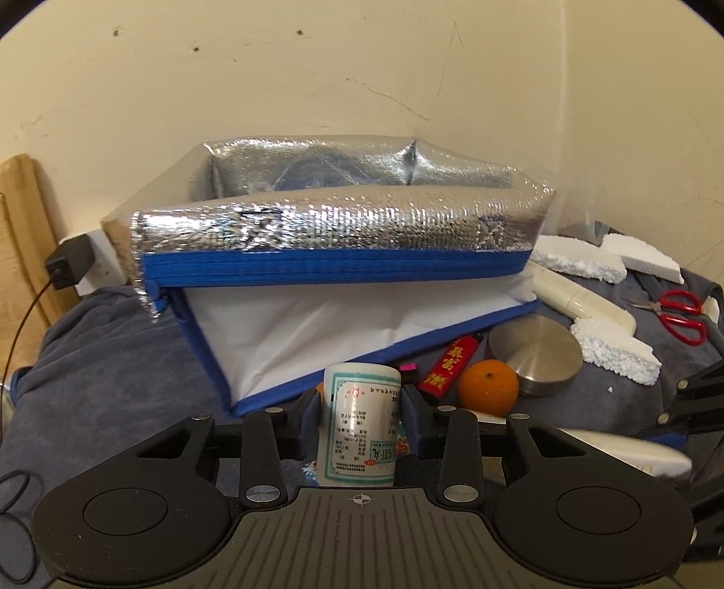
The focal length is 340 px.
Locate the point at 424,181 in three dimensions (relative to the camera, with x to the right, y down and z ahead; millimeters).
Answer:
(74, -157, 382)

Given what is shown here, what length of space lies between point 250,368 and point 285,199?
108mm

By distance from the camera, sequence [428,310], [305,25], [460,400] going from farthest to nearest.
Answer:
[305,25]
[428,310]
[460,400]

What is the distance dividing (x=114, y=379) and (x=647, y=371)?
45.0 cm

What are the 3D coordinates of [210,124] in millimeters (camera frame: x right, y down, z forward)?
(-181, -223, 325)

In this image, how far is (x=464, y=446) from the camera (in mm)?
80

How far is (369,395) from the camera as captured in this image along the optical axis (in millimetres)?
136

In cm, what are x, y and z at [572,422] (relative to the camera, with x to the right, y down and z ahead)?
(14.2, 7.4, 18.8)

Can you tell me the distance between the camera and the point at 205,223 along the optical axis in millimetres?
143

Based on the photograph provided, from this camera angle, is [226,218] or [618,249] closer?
[226,218]

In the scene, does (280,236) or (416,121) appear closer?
(280,236)

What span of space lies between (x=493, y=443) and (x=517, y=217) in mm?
154

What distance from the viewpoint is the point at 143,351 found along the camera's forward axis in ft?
0.864

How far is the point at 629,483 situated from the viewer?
0.158 feet

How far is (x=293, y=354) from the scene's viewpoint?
20.9 centimetres

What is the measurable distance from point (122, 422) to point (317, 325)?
0.569 feet

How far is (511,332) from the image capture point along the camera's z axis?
0.240m

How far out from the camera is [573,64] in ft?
1.151

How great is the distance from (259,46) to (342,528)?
43.3 cm

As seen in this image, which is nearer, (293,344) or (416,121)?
(293,344)

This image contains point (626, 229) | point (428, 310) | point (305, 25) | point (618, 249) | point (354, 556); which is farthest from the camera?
point (626, 229)

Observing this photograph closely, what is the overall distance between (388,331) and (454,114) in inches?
13.65

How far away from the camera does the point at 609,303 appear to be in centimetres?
26.1
